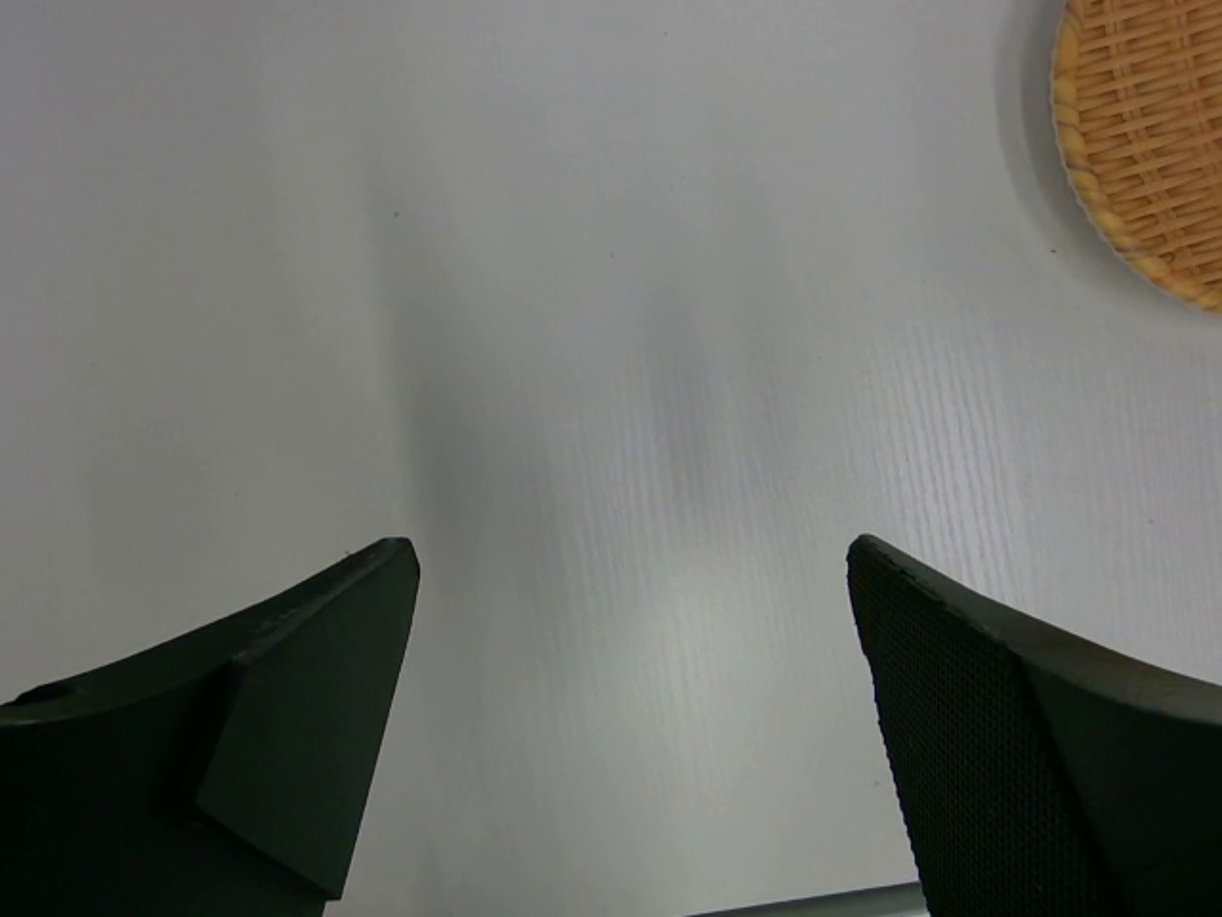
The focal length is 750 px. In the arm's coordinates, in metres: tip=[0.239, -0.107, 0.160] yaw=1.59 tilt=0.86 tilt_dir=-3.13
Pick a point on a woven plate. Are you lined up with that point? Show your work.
Woven plate: pixel (1138, 62)
Spot straight below the gripper: (628, 504)
Offset right in the image ≈ 0.189 m
Offset up in the image ≈ 0.163 m
Image right, in the arm's axes = (cos(yaw), sin(yaw)) = (cos(1.59), sin(1.59)) = (-0.019, 1.000)
Image up, in the arm's axes = (-sin(yaw), cos(yaw)) = (-1.000, -0.019)
Move = offset right × image right + offset up × image up = 0.189 × (-0.019, 1.000) + 0.163 × (-1.000, -0.019) = (-0.167, 0.186) m
New position = tip + move = (0.239, -0.107) + (-0.167, 0.186) = (0.072, 0.079) m
Length of the move = √((-0.167)² + 0.186²) = 0.250 m
Lined up (within 0.02 m)? 0.250 ≥ 0.02, so no
